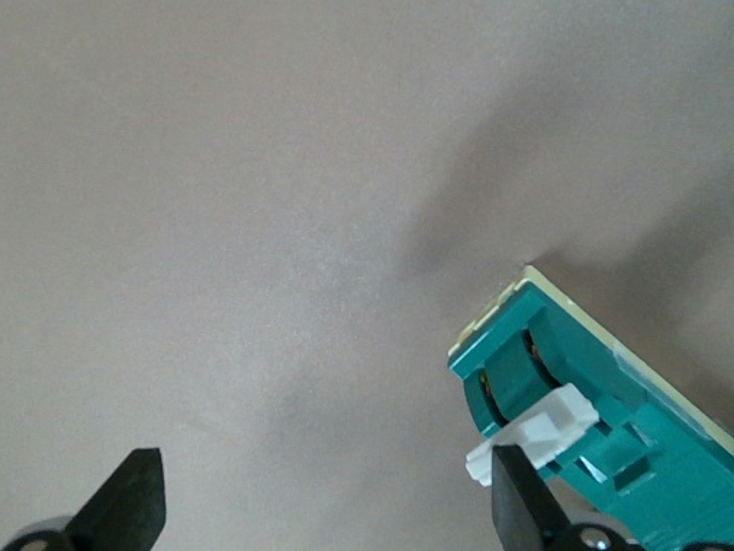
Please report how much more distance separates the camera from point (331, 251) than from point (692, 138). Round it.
5 cm

